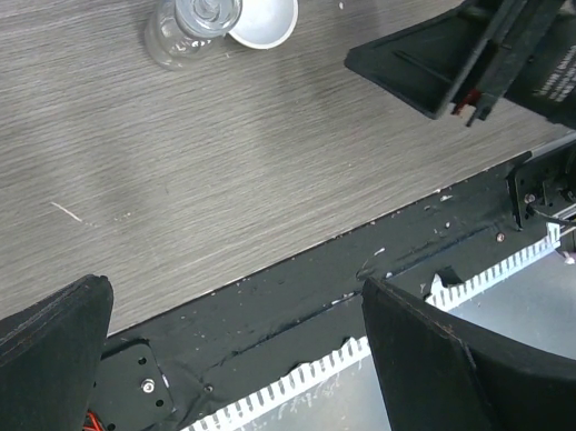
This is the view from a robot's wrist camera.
distance left right from fingers to the small white dish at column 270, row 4?
=> Right: 2.4cm
How much distance separates the camera from the small white dish?
=> 32.8cm
